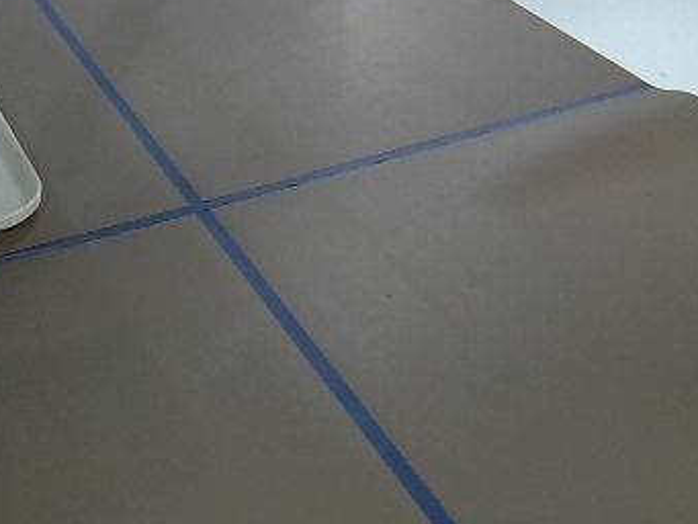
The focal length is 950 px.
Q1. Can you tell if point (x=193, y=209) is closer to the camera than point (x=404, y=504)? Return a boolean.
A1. false

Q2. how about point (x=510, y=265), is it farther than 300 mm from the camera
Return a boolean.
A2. true

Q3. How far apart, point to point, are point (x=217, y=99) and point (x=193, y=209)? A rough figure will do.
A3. 152 mm

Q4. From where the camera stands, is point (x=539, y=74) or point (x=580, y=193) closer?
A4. point (x=580, y=193)

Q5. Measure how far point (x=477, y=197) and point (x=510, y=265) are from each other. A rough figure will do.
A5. 74 mm

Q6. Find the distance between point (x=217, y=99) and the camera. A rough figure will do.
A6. 751 mm

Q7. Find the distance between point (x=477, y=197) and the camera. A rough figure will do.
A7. 659 mm

